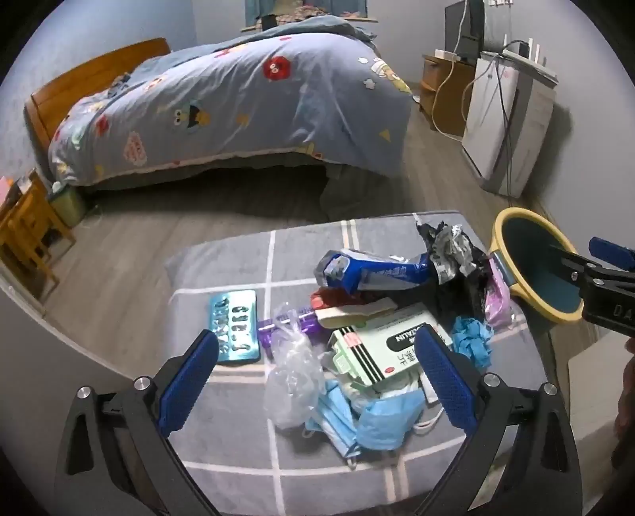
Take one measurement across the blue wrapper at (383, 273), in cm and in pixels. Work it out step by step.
True span ≈ 12.7 cm
Edges: (315, 269), (429, 276)
Span in pixels = sqrt((429 - 315)^2 + (276 - 269)^2) = 114 px
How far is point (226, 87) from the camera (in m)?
0.524
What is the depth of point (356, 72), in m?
0.455
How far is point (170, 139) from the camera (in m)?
0.653
